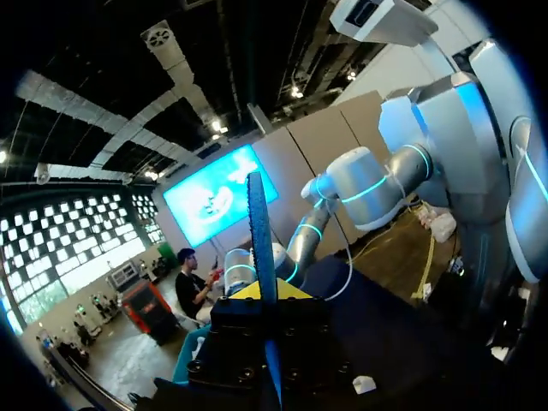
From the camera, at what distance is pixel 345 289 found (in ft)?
2.398

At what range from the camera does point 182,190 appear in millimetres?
1628

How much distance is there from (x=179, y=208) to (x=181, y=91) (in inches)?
164.02

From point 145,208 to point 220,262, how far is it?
23.059 ft

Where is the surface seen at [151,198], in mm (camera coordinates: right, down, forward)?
(-5888, -560, 7354)

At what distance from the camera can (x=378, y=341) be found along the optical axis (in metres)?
0.385

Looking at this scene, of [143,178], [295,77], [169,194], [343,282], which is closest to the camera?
[343,282]

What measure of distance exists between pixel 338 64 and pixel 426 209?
19.288ft

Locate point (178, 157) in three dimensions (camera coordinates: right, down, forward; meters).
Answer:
(-3.862, -2.127, 6.515)

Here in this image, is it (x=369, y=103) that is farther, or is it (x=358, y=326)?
(x=369, y=103)

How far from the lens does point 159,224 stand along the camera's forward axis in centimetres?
233.3

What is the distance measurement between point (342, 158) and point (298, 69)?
6651mm

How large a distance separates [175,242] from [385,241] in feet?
9.548

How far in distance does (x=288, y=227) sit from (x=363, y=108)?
1.990 metres

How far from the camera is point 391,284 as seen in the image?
1.359 m

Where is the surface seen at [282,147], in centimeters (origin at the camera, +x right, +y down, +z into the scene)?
(11.4, -74.4, 208.4)

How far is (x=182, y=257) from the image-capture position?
1.908 metres

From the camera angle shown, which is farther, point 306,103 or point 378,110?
point 306,103

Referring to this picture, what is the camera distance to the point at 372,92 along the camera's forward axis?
77.57 inches

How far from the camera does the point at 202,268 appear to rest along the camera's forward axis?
7.508 ft

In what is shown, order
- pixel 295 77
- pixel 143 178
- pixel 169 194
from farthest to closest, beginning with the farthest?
pixel 143 178 > pixel 295 77 > pixel 169 194

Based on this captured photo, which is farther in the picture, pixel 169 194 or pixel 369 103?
pixel 369 103

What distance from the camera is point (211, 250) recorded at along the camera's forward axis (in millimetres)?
2257
